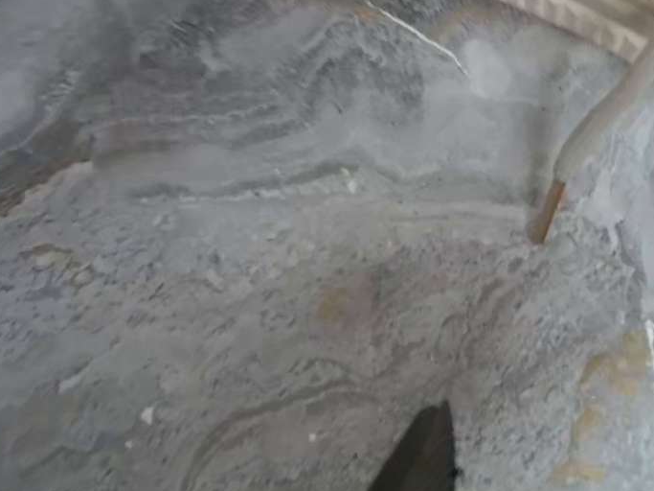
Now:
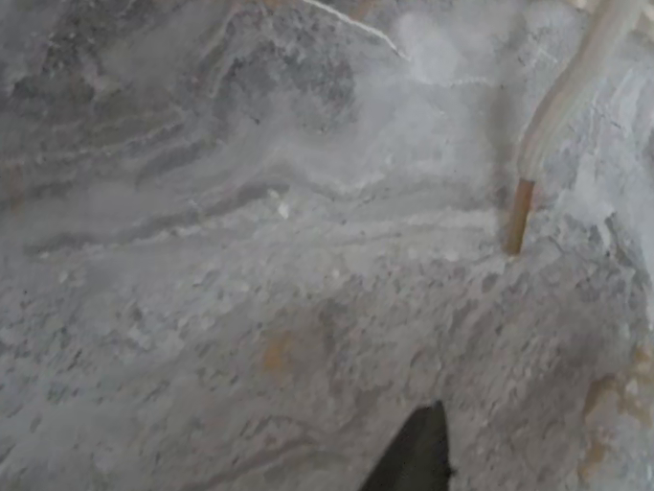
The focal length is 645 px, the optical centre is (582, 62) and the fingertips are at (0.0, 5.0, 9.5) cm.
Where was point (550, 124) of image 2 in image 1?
[580, 141]
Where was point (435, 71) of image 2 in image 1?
[490, 88]
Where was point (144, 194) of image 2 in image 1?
[236, 159]
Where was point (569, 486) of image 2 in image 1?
[562, 443]
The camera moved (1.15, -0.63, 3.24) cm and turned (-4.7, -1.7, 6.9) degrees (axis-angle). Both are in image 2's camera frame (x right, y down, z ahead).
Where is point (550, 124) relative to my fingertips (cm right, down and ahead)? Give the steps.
In image 1: (580, 141)
Lens distortion: small
With the camera's turn undone = (580, 141) rotated by (4.7, 1.7, -6.9) degrees = (605, 86)
Disparity in x = 605 - 550 = 55 px
Pixels from centre = 605 - 582 = 23 px
Depth = (focal length * move right - pixels from centre * move ahead) / disparity = (645 * 1.15 - 23 * 3.24) / 55 = (741.75 - 74.52) / 55 = 667.23 / 55 = 12.1 cm
Right of the camera = (x - centre x) * depth / focal length = (550 - 582) * 12.1 / 645 = -0.6 cm
Down from the camera = (y - centre y) * depth / focal length = (124 - 62) * 12.1 / 645 = 1.2 cm
From the fingertips = (right, down, depth) - fingertips = (-0.6, 1.2, 12.1) - (0.0, 5.0, 9.5) = (-0.6, -3.8, 2.6) cm
Between the fingers? no
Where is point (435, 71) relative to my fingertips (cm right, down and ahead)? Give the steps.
In image 1: (490, 88)
Lens distortion: small
With the camera's turn undone = (490, 88) rotated by (4.7, 1.7, -6.9) degrees = (510, 45)
Disparity in x = 510 - 435 = 75 px
Pixels from centre = 510 - 582 = -72 px
Depth = (focal length * move right - pixels from centre * move ahead) / disparity = (645 * 1.15 - (-72) * 3.24) / 75 = (741.75 - (-233.28)) / 75 = 975.03 / 75 = 13.0 cm
Right of the camera = (x - centre x) * depth / focal length = (435 - 582) * 13.0 / 645 = -3.0 cm
Down from the camera = (y - centre y) * depth / focal length = (71 - 62) * 13.0 / 645 = 0.2 cm
From the fingertips = (right, down, depth) - fingertips = (-3.0, 0.2, 13.0) - (0.0, 5.0, 9.5) = (-3.0, -4.8, 3.5) cm
Between the fingers? no
